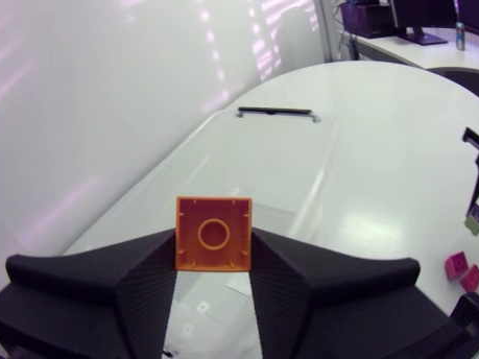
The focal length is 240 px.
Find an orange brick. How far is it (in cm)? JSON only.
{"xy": [214, 232], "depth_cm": 9.7}
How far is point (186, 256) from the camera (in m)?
0.094
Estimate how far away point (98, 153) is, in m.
0.523
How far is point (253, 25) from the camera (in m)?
0.782
